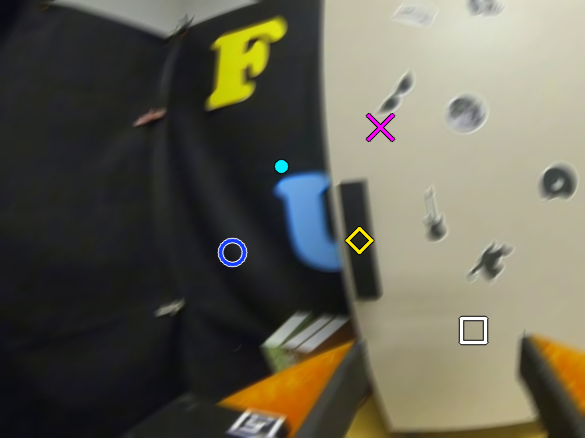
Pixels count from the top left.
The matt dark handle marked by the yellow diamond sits 32.7 cm from the camera.
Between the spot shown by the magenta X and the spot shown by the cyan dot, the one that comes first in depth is the spot shown by the magenta X.
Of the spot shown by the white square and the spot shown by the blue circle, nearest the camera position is the spot shown by the white square.
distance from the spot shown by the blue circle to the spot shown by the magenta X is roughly 68.9 cm
